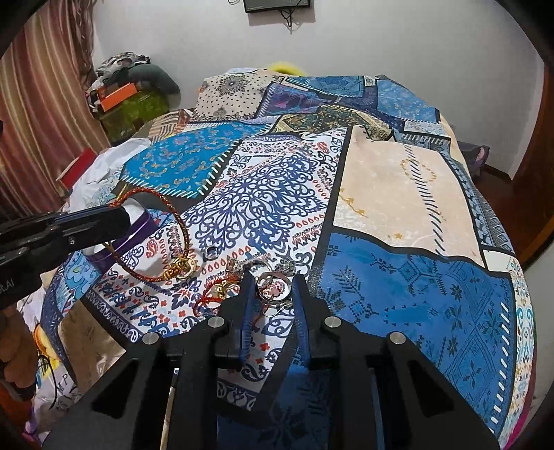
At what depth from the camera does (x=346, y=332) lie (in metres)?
0.070

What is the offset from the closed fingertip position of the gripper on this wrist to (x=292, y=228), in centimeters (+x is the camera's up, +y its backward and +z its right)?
(3.7, -2.8, 1.6)

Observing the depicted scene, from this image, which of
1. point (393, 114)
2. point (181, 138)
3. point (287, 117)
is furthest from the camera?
point (393, 114)

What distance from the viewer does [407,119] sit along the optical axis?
1.419 ft

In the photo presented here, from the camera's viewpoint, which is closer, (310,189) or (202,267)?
(202,267)

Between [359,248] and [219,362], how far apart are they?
0.384ft

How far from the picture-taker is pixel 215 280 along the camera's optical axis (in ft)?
0.461

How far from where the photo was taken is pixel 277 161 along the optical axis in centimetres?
20.7

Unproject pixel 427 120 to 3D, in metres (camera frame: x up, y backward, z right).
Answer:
(0.306, -0.423, 0.447)

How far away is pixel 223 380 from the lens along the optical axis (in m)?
0.081

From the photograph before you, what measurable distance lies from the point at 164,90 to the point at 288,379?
1.904 meters

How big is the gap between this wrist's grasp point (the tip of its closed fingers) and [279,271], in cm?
1.3

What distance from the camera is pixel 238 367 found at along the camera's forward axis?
0.215ft

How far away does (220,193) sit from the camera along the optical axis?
0.189 metres

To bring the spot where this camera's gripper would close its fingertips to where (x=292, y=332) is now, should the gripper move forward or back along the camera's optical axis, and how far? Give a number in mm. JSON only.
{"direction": "back", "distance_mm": 24}

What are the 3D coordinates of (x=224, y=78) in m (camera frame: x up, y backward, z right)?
(0.482, -0.549, -0.145)

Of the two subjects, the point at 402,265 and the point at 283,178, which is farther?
the point at 283,178

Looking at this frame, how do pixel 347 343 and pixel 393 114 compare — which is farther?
pixel 393 114

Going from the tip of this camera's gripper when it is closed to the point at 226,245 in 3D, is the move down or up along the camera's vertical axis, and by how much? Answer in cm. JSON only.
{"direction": "up", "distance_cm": 2.4}

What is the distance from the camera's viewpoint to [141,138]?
34.37 inches

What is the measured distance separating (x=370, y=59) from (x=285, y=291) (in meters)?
1.474

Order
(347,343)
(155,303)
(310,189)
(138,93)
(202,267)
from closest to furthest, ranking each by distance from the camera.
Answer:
(347,343) → (155,303) → (202,267) → (310,189) → (138,93)

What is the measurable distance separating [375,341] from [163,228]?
0.591 feet

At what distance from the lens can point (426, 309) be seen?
10.0 centimetres

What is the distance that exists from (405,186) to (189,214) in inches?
9.03

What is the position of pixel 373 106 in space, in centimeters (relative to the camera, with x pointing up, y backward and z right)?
(35.1, -48.8, 29.6)

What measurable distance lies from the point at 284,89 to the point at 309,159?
489 mm
